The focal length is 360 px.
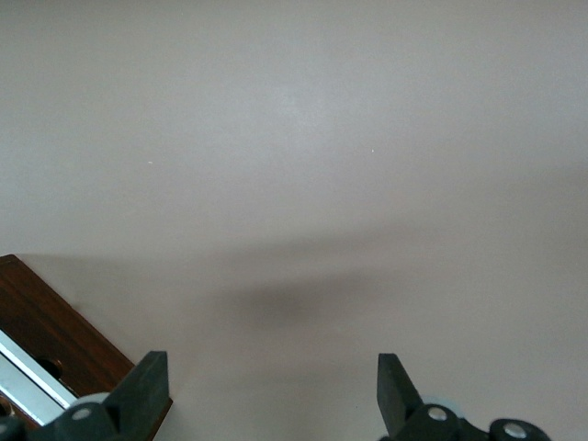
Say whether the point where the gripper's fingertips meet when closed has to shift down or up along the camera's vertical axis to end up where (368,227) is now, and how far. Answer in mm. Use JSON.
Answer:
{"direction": "up", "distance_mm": 49}

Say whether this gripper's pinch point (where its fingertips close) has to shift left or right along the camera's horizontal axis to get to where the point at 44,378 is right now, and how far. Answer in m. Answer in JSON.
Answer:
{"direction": "left", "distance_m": 0.297}

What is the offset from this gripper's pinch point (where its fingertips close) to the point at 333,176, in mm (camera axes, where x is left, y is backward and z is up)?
(-68, -374, 126)

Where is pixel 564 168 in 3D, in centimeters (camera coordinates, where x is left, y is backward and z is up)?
(-40.2, -53.1, 8.5)

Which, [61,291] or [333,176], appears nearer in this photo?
[333,176]

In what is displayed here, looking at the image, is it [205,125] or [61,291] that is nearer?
[205,125]

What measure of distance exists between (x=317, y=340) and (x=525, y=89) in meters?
0.492

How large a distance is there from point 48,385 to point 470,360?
2.023 ft

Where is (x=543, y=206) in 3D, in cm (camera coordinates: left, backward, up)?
(-37.8, -54.2, 2.9)

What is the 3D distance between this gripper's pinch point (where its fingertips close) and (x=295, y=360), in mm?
470

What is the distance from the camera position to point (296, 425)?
2.045ft

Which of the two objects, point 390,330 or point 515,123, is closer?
point 515,123

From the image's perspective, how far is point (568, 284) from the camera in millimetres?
566

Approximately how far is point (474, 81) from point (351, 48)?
7.20 inches

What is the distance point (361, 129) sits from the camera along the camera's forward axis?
522mm

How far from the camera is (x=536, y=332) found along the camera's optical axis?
1.906 ft

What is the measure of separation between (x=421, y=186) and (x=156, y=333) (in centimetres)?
48.9

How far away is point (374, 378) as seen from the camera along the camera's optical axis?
601mm

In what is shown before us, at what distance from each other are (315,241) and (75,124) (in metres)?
0.400

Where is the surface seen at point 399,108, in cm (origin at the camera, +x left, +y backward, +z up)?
(-14.9, -51.6, 16.9)

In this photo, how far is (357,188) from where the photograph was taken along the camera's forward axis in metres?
0.540

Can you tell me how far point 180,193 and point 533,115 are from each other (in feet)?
1.756

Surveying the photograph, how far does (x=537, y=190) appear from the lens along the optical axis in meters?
0.538

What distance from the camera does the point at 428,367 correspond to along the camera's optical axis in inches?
23.48

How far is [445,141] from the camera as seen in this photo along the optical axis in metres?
0.525
